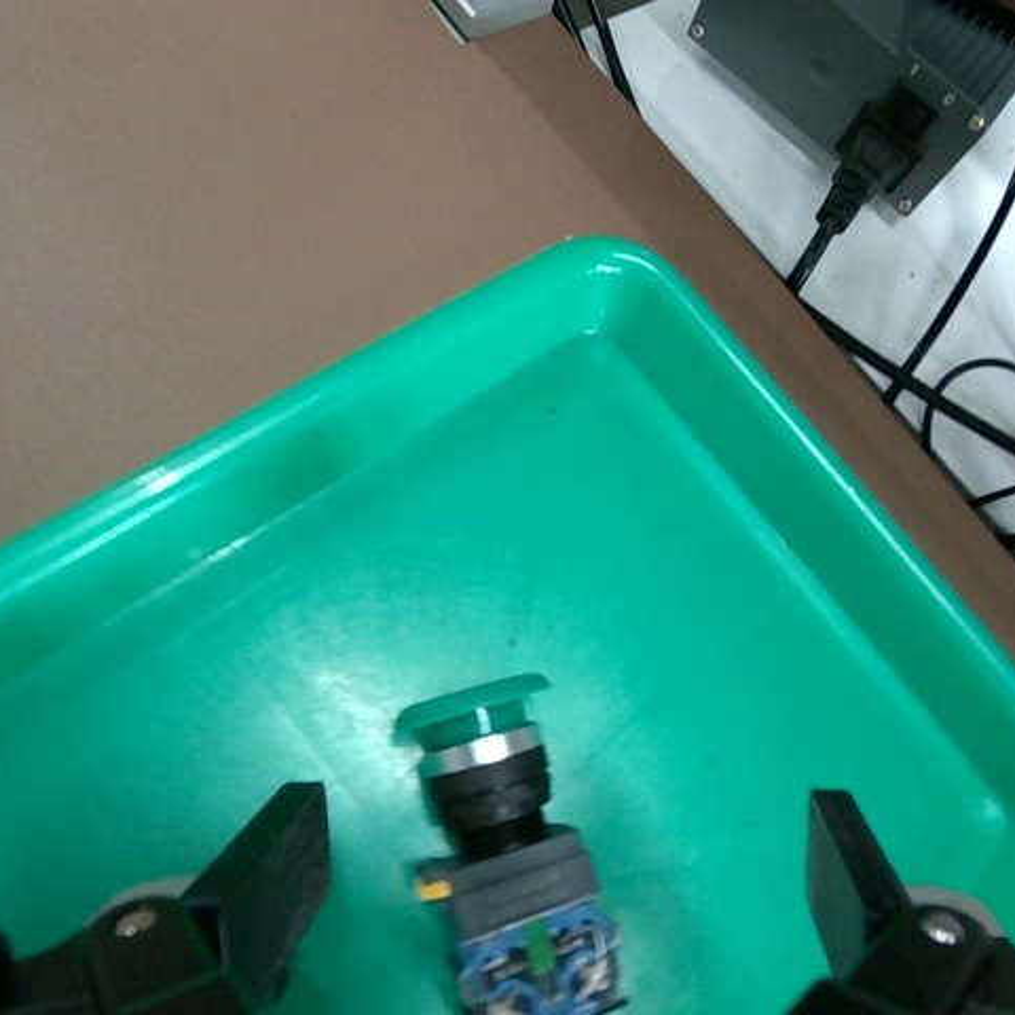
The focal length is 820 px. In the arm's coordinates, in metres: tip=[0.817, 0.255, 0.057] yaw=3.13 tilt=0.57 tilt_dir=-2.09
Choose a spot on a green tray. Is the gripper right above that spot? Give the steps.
Green tray: at (555, 481)
Where the gripper would land: (540, 813)
Error right in the image ≈ 0.007 m
Error up in the image ≈ 0.096 m
Image right, in the arm's axes = (cos(yaw), sin(yaw)) = (cos(3.13), sin(3.13)) = (-1.000, 0.012)
Image up, in the arm's axes = (-sin(yaw), cos(yaw)) = (-0.012, -1.000)
Move = error right × image right + error up × image up = 0.007 × (-1.000, 0.012) + 0.096 × (-0.012, -1.000) = (-0.008, -0.096) m
New position = tip + move = (0.817, 0.255) + (-0.008, -0.096) = (0.809, 0.159) m
Length of the move = √((-0.008)² + (-0.096)²) = 0.096 m
Lined up (within 0.02 m)? 0.096 ≥ 0.02, so no
